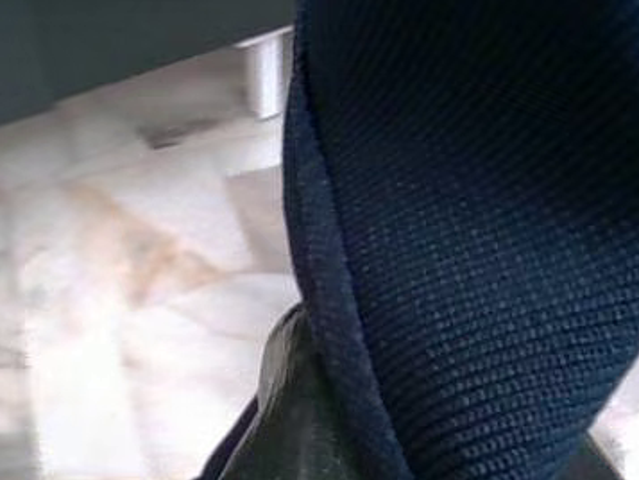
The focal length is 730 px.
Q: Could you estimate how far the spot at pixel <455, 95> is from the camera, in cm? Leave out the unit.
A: 6.3
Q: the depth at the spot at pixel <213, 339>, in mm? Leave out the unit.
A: 914
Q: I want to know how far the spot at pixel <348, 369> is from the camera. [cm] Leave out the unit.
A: 6.1
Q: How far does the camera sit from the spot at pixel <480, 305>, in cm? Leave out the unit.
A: 5.9
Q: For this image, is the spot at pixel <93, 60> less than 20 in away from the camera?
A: No.
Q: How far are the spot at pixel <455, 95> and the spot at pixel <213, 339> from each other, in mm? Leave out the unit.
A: 874
